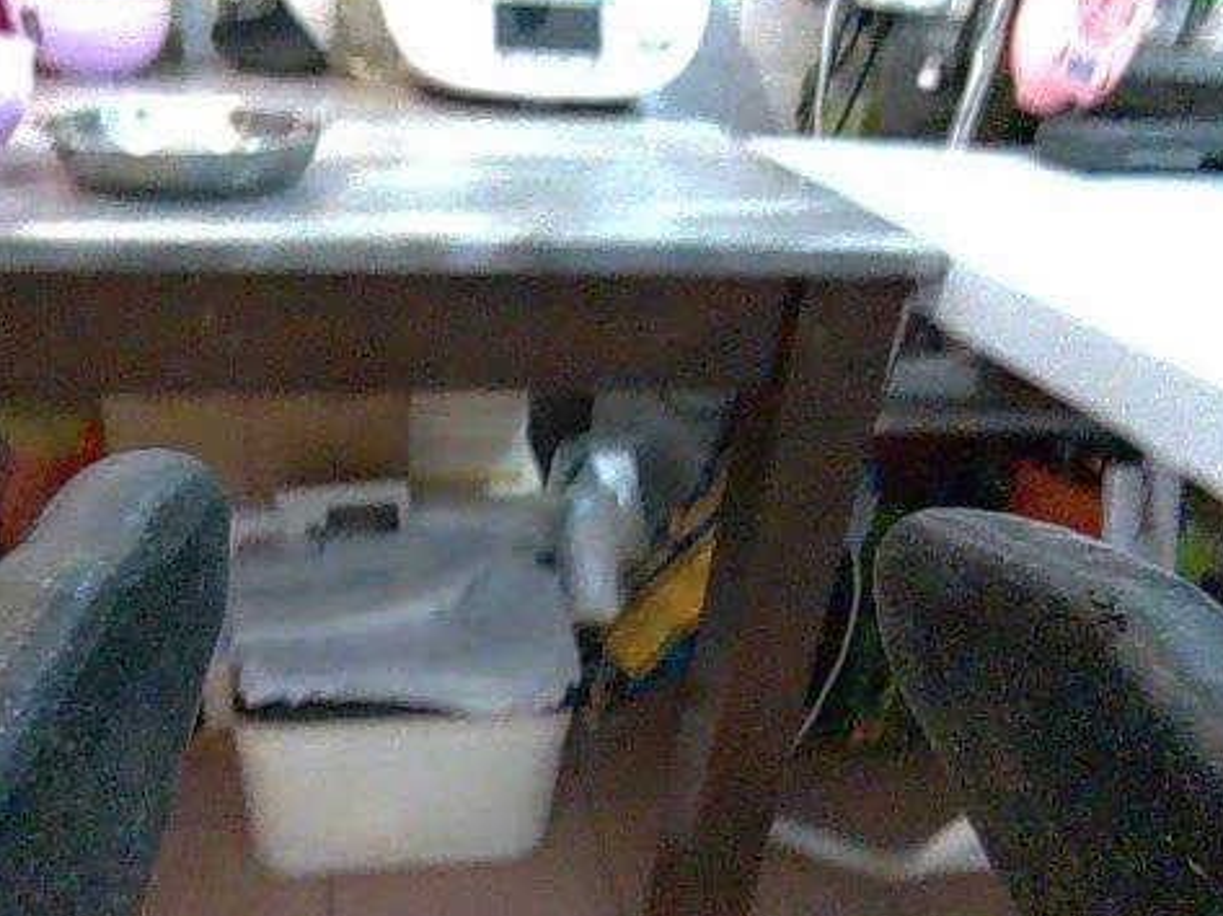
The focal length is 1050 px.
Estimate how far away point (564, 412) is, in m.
1.236
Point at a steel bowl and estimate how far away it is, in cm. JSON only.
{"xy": [218, 156], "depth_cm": 52.3}
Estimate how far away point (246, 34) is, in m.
0.986
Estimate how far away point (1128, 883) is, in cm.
6.9
